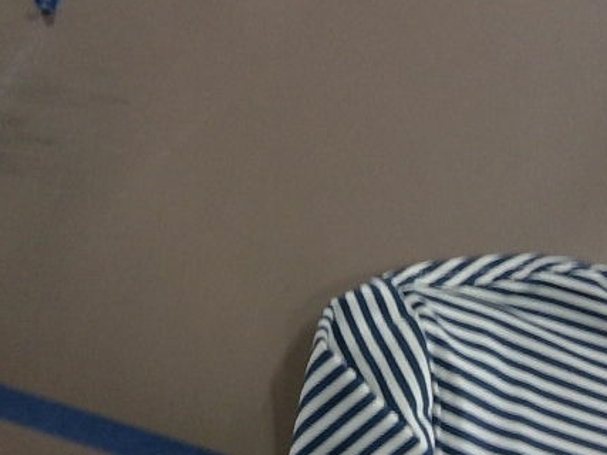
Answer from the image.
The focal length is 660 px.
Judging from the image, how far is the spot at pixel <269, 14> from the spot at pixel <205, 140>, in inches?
3
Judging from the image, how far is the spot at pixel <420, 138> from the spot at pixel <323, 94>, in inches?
2
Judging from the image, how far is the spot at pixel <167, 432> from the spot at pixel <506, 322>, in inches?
5
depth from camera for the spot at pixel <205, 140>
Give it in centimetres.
27
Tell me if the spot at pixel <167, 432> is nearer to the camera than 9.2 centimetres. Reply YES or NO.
NO
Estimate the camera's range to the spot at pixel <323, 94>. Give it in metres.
0.29
